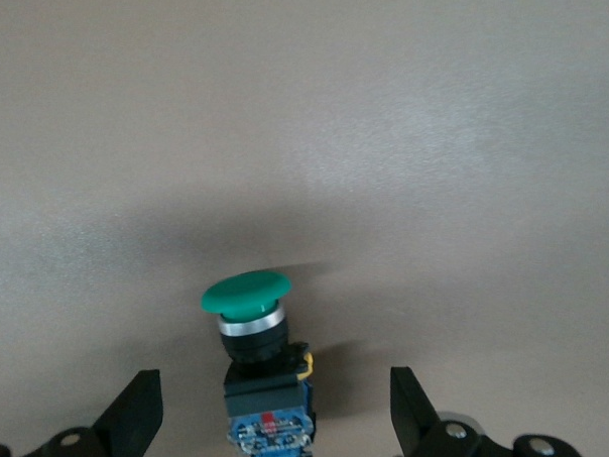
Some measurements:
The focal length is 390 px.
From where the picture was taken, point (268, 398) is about 15.7cm away.
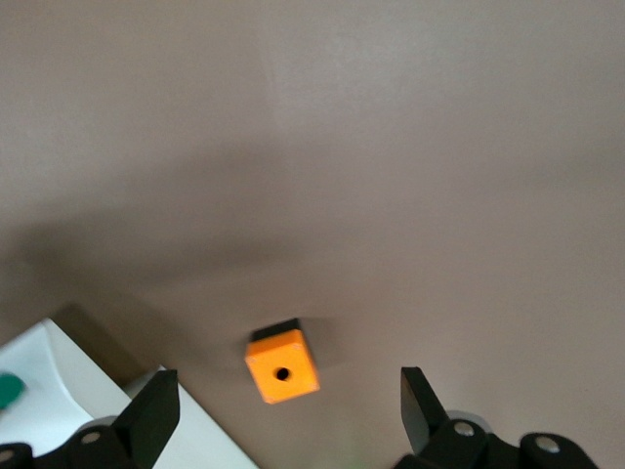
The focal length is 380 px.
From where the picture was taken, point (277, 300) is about 52.7cm away.
